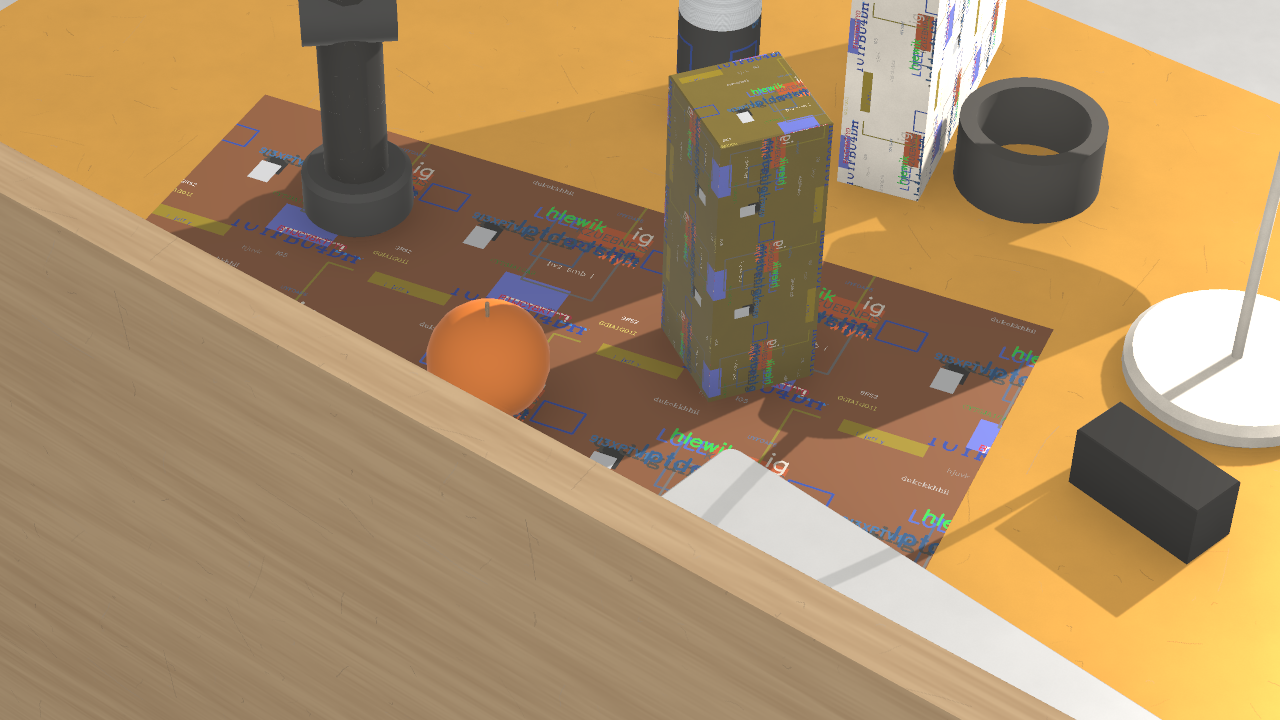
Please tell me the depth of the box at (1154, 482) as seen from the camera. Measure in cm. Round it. Somewhere near 161 centimeters.
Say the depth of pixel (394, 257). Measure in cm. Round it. Depth: 182 centimeters.
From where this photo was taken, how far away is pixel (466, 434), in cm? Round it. Its depth is about 88 centimeters.
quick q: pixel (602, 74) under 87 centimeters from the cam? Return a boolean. False
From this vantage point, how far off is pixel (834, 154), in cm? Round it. Approximately 191 centimeters.
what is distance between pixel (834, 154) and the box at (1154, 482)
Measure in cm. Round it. About 40 centimeters apart.
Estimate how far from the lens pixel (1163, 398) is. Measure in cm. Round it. 170 centimeters, roughly.
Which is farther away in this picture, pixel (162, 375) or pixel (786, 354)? That's pixel (786, 354).
